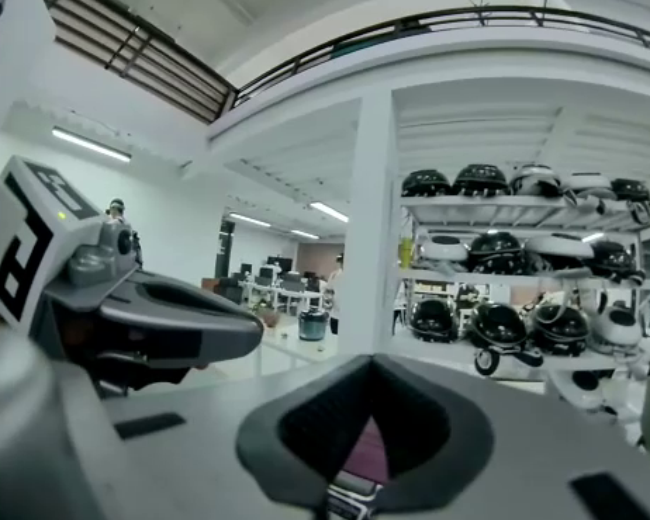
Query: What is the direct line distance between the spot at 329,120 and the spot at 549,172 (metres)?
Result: Approximately 1.61 metres.
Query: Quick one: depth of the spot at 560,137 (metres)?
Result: Maybe 0.97 metres.
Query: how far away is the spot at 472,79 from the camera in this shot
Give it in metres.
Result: Somewhere near 0.82 metres.
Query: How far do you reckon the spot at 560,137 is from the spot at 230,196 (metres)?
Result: Roughly 5.88 metres.
